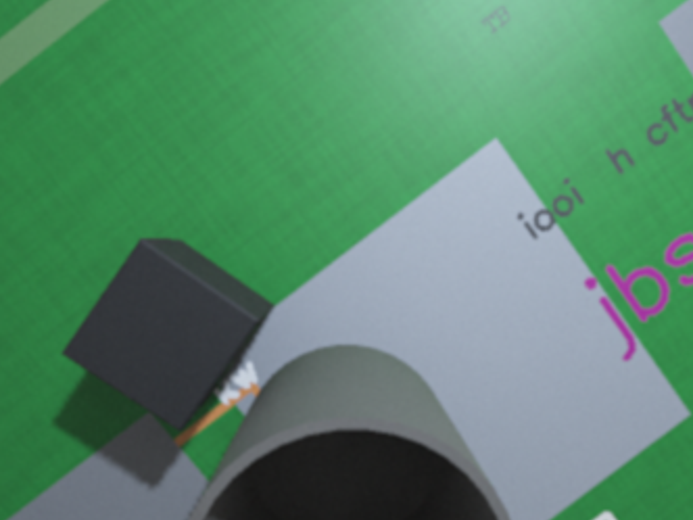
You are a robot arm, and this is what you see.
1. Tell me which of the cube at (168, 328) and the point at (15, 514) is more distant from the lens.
the point at (15, 514)
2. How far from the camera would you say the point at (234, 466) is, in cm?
13.7 centimetres
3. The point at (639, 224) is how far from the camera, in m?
0.237 metres
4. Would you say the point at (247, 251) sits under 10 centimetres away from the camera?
no
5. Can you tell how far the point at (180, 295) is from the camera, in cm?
18.9 centimetres
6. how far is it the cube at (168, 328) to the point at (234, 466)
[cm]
6.7 centimetres
